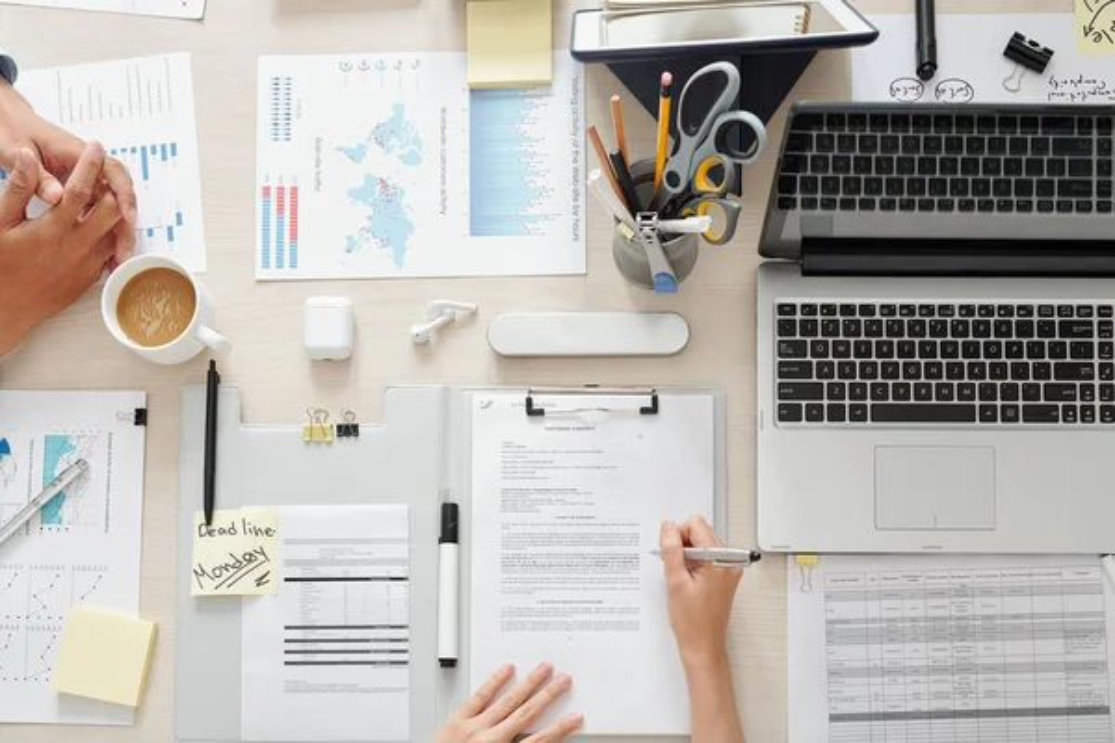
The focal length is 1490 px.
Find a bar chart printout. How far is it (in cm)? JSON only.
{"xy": [138, 140], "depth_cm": 134.6}
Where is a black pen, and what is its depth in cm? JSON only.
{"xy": [210, 441], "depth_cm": 129.9}
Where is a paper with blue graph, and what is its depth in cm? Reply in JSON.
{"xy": [417, 171], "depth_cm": 132.6}
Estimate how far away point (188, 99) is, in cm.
134.6
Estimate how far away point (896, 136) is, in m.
1.169
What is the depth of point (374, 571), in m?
1.290
